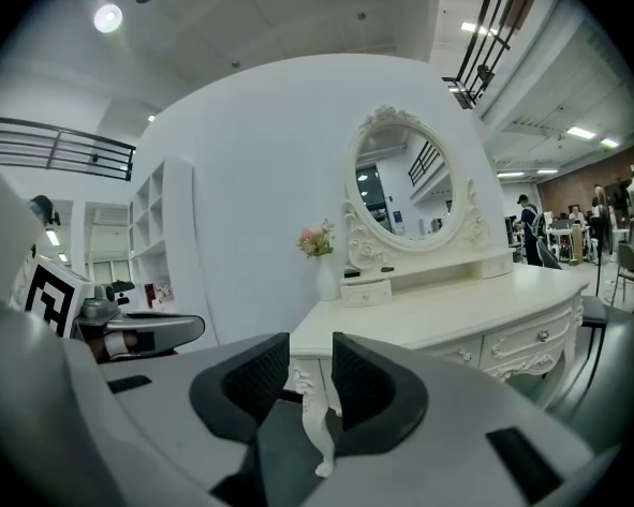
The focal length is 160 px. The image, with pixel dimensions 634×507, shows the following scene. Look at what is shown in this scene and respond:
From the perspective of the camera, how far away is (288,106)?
30.75 inches

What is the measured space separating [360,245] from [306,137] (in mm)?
647

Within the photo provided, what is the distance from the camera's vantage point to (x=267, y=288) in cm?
88.3

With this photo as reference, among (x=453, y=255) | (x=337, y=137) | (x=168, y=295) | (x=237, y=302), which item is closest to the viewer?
(x=453, y=255)

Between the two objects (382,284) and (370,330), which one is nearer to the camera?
(370,330)

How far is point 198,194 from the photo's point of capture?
1017 mm

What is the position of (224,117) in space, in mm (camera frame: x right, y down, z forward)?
(-701, -1063, 921)

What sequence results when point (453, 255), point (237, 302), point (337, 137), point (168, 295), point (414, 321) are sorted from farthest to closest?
point (168, 295) → point (237, 302) → point (337, 137) → point (453, 255) → point (414, 321)

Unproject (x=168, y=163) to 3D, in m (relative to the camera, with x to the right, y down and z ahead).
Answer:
(-1.116, -0.691, 0.859)

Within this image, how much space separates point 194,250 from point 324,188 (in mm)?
1028

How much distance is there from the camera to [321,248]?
66.6cm

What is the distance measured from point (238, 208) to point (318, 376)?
943mm

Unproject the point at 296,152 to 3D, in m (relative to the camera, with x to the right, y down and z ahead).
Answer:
(-0.105, -0.545, 0.787)

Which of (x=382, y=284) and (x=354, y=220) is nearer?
(x=382, y=284)

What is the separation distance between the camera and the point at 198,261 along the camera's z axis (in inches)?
41.17

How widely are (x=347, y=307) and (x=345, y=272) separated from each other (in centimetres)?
15.3

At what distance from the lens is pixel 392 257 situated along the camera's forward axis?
659mm

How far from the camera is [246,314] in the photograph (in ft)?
3.09

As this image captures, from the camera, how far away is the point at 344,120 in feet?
2.31

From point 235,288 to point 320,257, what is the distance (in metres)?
0.63

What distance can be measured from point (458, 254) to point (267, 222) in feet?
3.07

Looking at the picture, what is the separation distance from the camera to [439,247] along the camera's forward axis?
0.60 m

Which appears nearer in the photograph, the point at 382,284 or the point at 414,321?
the point at 414,321
